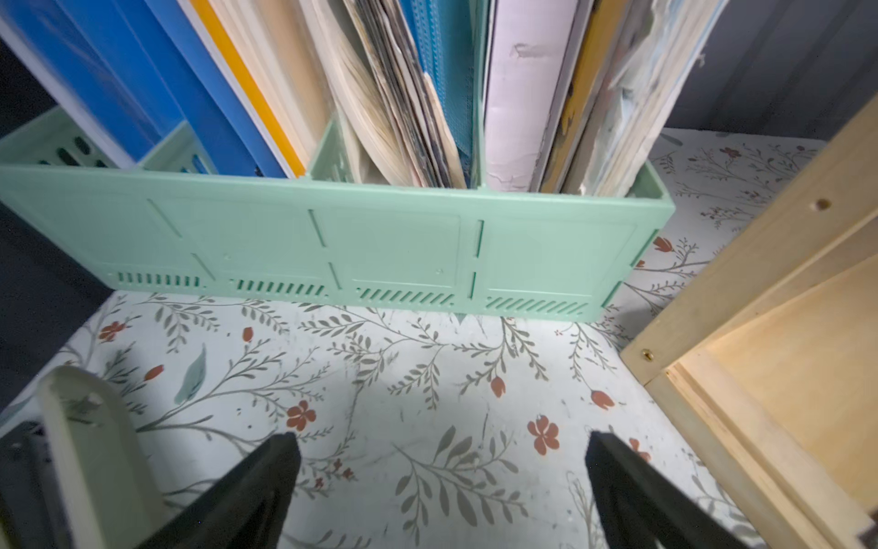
(1) The mint-green file organizer at 315,239, left or right of the fingertips, and how much?
Solution: Left by 6.4 cm
(2) Question for the scene: gripper goes 4 cm ahead in its facing direction — is the mint-green file organizer at 315,239 still beyond it?
Solution: Yes
